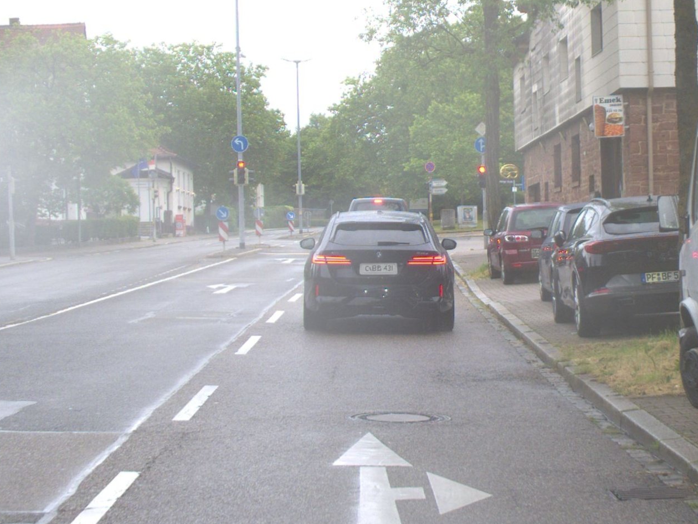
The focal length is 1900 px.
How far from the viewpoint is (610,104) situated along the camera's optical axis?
40218mm

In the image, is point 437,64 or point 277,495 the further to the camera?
point 437,64

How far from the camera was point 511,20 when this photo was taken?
4100 cm

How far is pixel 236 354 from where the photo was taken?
19.5m

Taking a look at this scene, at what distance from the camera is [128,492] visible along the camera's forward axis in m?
10.1

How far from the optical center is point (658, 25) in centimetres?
3988

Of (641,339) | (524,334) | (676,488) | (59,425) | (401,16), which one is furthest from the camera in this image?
(401,16)

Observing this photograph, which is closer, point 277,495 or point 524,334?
point 277,495

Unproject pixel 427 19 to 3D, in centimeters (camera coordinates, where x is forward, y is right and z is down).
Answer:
(4144, 171, -526)

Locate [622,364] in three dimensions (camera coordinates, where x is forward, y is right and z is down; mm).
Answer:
(16734, 2413, 896)

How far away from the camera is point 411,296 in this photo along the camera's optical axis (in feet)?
74.9

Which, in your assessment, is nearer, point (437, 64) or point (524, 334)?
point (524, 334)

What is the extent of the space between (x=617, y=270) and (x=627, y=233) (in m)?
0.41

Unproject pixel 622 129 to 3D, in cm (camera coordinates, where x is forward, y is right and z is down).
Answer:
(4023, 581, -280)

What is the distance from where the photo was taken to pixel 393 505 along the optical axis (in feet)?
32.3

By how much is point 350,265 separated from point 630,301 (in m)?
3.97

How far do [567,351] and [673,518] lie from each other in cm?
959

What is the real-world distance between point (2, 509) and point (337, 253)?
13.5 meters

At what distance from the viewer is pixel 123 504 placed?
32.1 feet

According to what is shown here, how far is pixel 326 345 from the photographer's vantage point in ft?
67.4

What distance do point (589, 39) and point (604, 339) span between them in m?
28.5

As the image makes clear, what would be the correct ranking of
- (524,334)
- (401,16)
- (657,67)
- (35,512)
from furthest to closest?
(401,16) → (657,67) → (524,334) → (35,512)

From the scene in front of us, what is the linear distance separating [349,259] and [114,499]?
43.3ft
